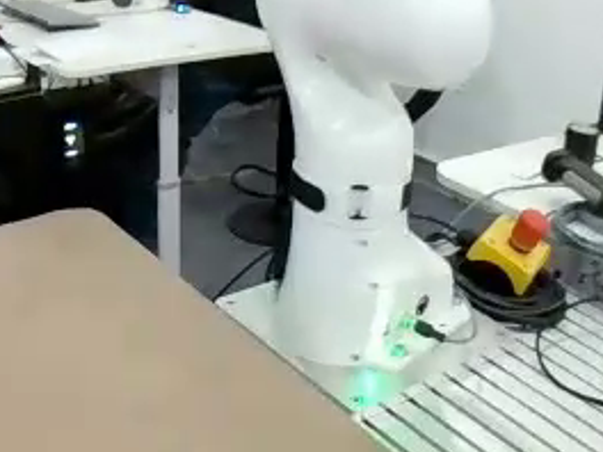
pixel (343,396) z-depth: 77 centimeters.
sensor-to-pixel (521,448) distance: 72 centimeters.
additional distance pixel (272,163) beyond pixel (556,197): 214 centimeters.
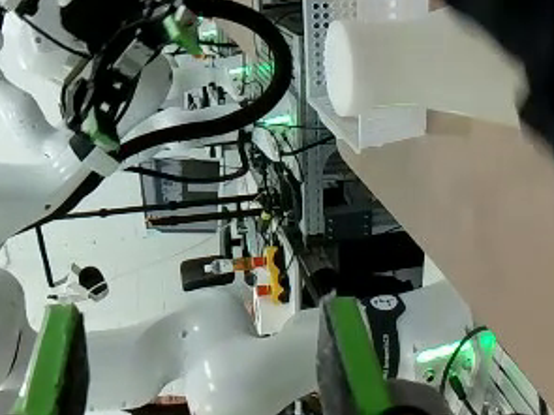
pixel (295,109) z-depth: 189 centimeters.
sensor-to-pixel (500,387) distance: 83 centimeters.
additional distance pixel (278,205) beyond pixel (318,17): 139 centimeters.
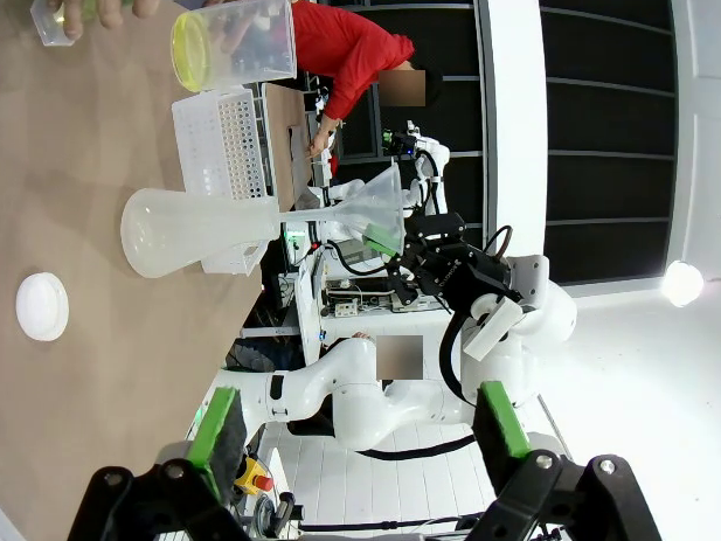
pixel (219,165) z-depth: 56 centimeters.
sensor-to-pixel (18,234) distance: 24 centimeters.
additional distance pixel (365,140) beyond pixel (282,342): 176 centimeters.
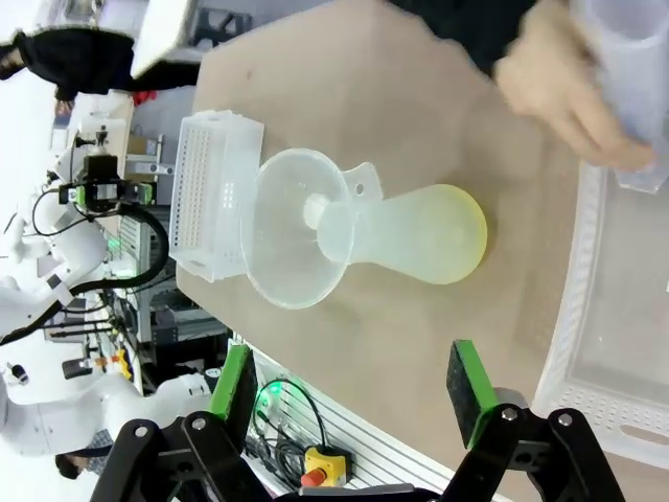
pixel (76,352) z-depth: 314 centimeters.
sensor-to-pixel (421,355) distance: 42 centimeters.
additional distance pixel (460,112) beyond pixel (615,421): 15 centimeters.
